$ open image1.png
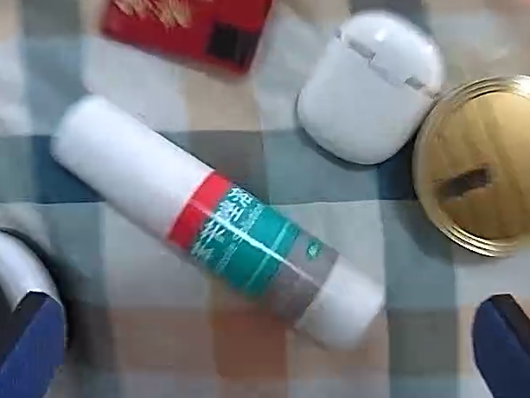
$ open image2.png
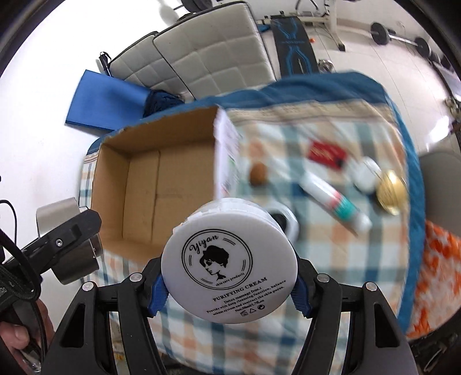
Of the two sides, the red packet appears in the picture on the right.
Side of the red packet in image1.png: left.
